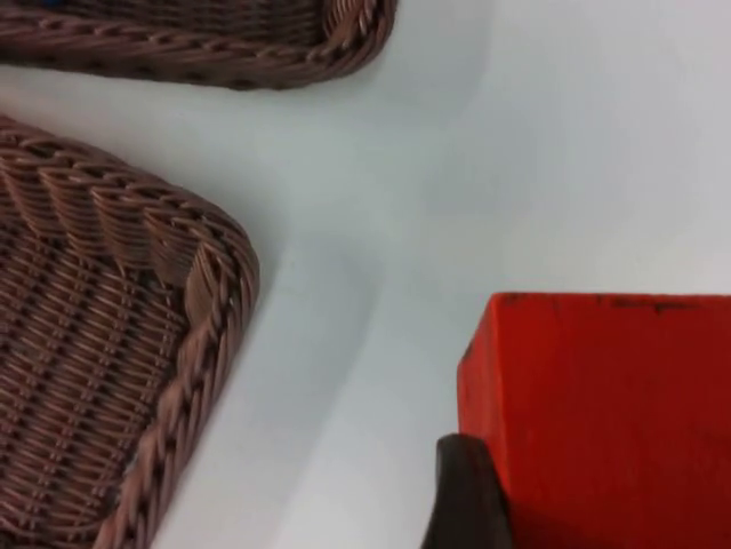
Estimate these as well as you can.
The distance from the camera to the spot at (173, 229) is 29.2 cm.
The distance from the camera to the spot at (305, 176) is 36.0 cm.
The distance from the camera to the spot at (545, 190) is 36.2 cm.
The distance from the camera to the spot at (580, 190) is 36.2 cm.
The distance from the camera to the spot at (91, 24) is 29.8 cm.
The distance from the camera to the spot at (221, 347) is 27.4 cm.
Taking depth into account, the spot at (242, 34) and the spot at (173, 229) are 12.7 cm apart.
